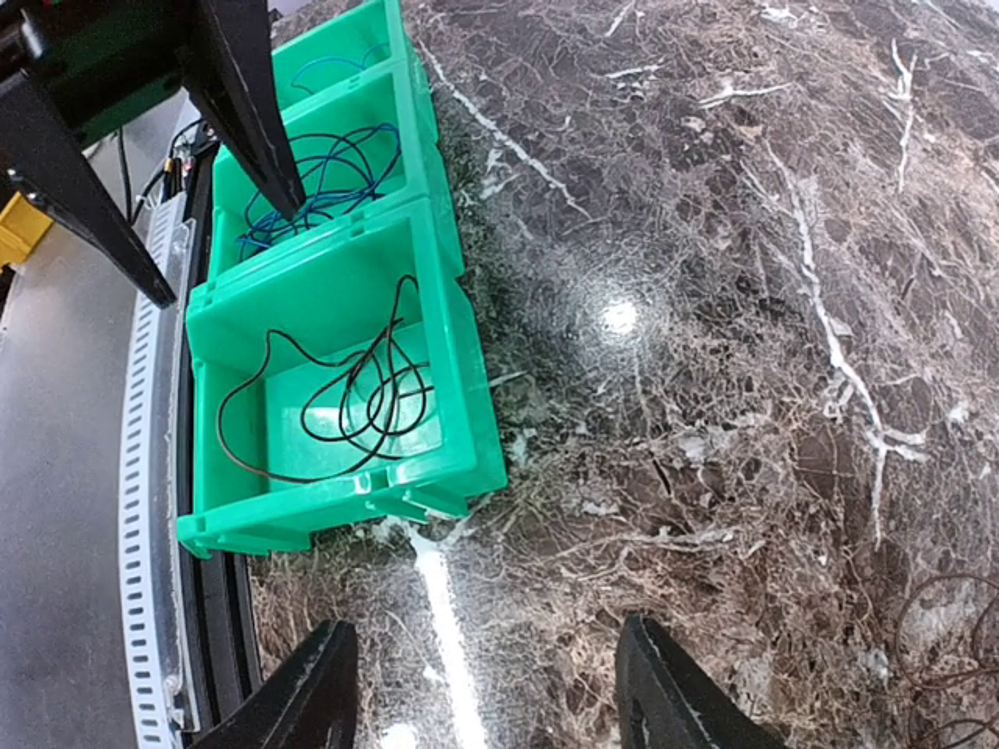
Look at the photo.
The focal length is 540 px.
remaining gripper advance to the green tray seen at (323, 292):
181 mm.
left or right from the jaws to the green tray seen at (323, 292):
Left.
